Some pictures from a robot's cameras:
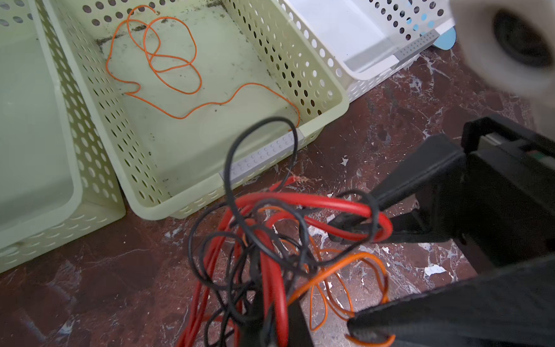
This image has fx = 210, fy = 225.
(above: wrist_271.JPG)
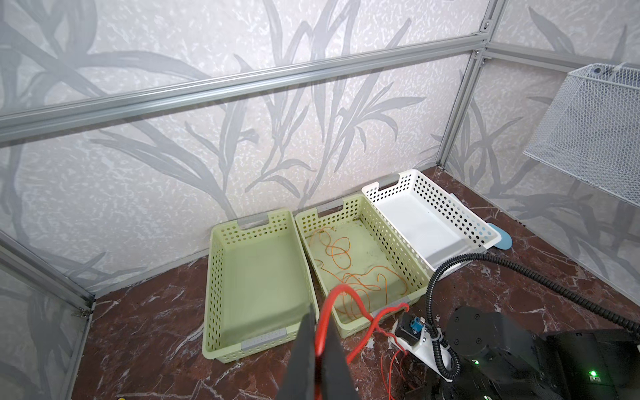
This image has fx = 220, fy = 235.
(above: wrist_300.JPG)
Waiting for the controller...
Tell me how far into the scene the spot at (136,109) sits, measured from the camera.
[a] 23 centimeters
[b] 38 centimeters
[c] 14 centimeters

b

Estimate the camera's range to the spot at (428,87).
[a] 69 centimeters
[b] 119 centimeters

a

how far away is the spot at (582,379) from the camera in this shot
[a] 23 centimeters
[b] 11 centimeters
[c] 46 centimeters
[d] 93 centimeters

a

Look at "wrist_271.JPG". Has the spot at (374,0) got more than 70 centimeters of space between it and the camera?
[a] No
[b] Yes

a

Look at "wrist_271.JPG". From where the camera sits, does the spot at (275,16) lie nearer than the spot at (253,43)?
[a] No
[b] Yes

b

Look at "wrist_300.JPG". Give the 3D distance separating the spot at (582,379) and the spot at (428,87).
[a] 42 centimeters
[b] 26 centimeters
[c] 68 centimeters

c

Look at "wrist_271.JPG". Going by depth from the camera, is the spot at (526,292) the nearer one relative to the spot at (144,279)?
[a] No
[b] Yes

b

